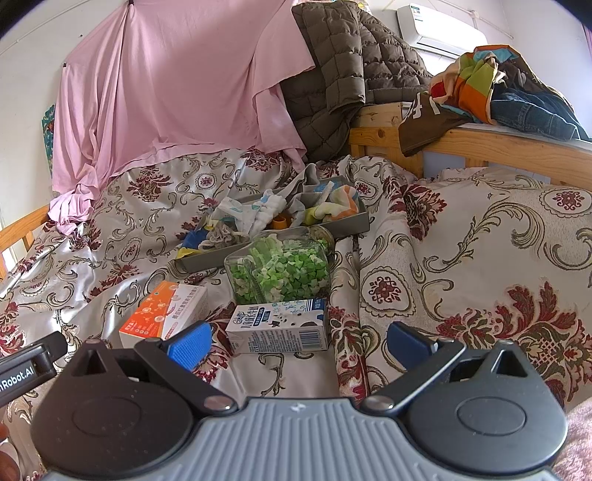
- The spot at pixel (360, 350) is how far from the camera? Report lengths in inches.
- approximately 9.8 in
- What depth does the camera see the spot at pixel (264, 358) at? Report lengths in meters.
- approximately 0.288 m
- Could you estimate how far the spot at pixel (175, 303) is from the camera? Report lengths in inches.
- approximately 13.1 in
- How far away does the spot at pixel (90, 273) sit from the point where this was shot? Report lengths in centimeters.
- approximately 47.9 cm
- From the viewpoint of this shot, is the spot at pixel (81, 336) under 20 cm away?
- no
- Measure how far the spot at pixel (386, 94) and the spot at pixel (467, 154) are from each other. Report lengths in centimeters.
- approximately 43.5 cm
